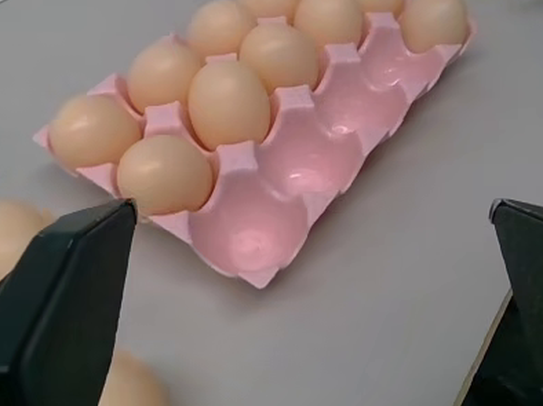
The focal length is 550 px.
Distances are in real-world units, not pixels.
> how far away is the spot at pixel (386,361) from the spot at pixel (352,333)
0.7 in
> Give the depth of the spot at pixel (215,95) relative to the camera.
9.6 in
> So how far is the spot at pixel (219,282) from the spot at pixel (345,266)?
2.2 in
> I'd like to know which is nearer the camera: the spot at pixel (352,333) or the spot at pixel (397,183).
The spot at pixel (352,333)
> Let me check the distance from the spot at pixel (397,183) to the spot at pixel (345,253).
2.1 in
> What depth does the camera see the spot at pixel (219,282) at?
9.3 in
> From the camera, how far is the spot at pixel (345,266)?
9.5 in
